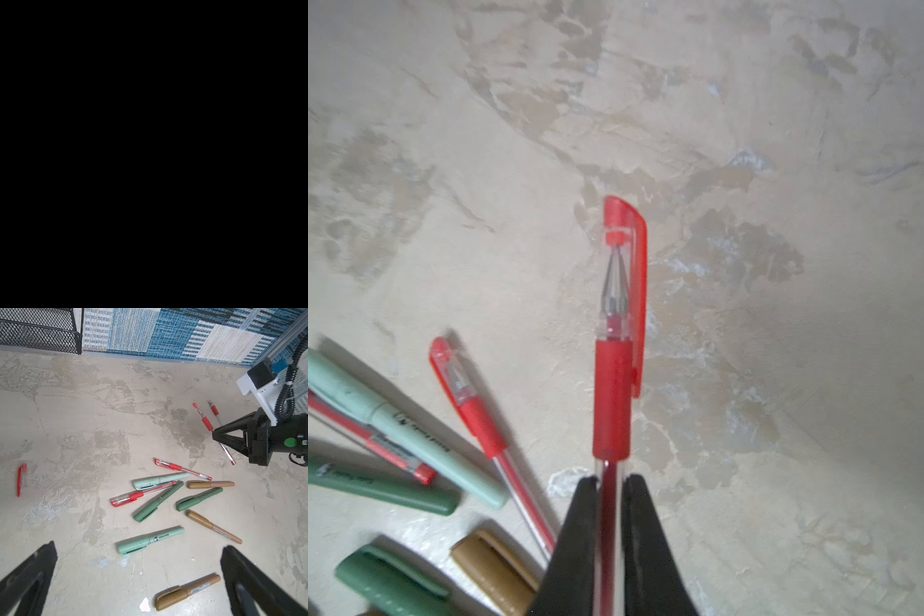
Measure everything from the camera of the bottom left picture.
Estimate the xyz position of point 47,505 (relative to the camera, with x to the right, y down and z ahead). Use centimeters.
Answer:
(-17.9, 6.8, 27.5)

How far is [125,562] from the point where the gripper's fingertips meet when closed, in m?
0.232

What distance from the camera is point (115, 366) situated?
0.459m

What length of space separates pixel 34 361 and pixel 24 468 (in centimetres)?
24.7

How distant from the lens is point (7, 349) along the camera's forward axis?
0.349 m

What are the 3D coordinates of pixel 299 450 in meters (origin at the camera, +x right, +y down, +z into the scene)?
(0.219, -0.017, 0.285)

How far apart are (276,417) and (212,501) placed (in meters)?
0.208

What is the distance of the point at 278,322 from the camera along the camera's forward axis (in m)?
0.659

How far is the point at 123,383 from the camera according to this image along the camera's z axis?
0.448 metres

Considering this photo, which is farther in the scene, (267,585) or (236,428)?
(236,428)

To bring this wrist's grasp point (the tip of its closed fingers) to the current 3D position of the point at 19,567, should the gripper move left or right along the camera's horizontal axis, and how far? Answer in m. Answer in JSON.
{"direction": "left", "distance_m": 0.052}

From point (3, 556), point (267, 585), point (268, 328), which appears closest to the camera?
point (267, 585)

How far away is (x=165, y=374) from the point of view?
0.530 meters

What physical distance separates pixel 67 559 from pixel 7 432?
23.5cm

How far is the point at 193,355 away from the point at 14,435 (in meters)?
0.618

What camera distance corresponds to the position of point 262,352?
76.6 cm

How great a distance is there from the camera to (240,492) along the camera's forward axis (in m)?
0.468

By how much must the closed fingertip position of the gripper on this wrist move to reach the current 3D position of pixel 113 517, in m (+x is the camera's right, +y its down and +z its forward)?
(-0.066, 0.046, 0.218)

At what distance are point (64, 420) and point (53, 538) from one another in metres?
0.212

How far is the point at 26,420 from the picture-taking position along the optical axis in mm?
311

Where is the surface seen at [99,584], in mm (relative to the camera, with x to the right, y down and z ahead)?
(-86, 179, 267)

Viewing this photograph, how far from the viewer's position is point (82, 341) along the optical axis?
44.1 cm

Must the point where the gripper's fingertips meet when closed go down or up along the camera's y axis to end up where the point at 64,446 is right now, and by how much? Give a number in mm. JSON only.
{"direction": "up", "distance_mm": 76}

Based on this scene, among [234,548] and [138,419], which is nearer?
[234,548]

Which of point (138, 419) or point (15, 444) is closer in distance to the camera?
point (15, 444)

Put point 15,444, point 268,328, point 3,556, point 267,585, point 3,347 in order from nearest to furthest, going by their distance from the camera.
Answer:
point 267,585
point 3,556
point 15,444
point 3,347
point 268,328

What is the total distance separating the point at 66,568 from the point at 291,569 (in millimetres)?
487
